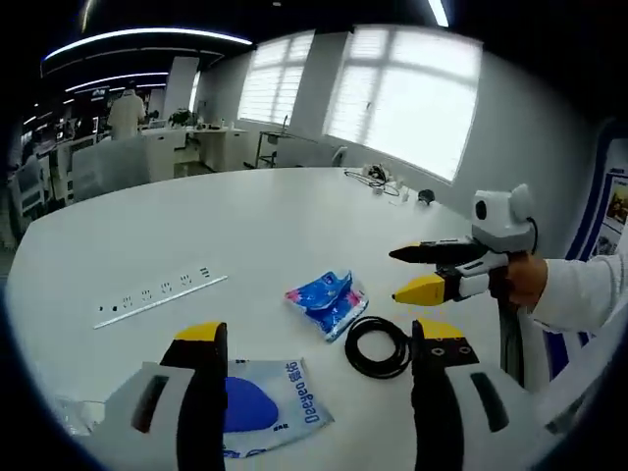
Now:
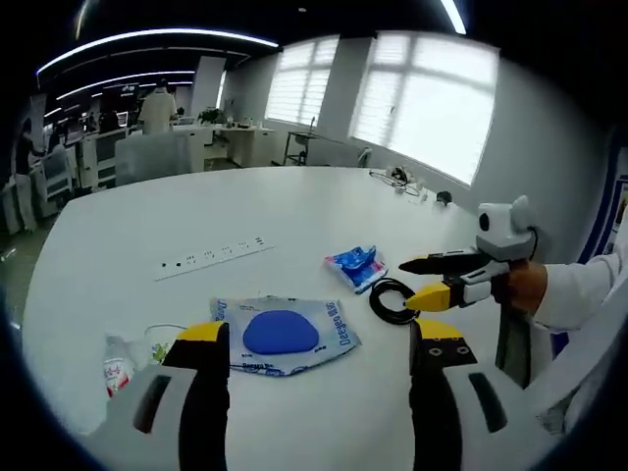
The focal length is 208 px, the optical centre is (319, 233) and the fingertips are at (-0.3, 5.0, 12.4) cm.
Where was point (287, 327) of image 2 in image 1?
[235, 400]
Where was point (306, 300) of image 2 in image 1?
[260, 361]
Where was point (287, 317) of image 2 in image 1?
[236, 386]
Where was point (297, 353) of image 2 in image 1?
[252, 432]
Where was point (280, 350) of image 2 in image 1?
[231, 428]
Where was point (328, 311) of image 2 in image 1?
[289, 374]
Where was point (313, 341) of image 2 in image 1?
[271, 418]
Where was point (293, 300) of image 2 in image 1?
[243, 363]
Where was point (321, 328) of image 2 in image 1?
[280, 399]
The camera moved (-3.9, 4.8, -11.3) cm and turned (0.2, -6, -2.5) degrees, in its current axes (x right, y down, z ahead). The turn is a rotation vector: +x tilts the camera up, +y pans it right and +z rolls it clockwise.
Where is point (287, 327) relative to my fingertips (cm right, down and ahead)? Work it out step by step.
Match in image 1: (235, 400)
Lens distortion: too large to triangulate
Depth ≈ 28.8 cm
Right of the camera ≈ -5.0 cm
Down from the camera ≈ 14.2 cm
From the fingertips = (right, down, depth) − fingertips = (-5.0, 14.2, 28.8) − (-0.3, 5.0, 12.4) = (-4.7, 9.2, 16.4) cm
Between the fingers? no
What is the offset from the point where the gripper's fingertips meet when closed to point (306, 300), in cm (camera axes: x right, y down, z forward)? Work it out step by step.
Match in image 1: (260, 361)
Lens distortion: too large to triangulate
Depth ≈ 33.9 cm
Right of the camera ≈ -2.2 cm
Down from the camera ≈ 11.4 cm
From the fingertips = (right, down, depth) − fingertips = (-2.2, 11.4, 33.9) − (-0.3, 5.0, 12.4) = (-1.9, 6.4, 21.5) cm
Between the fingers? no
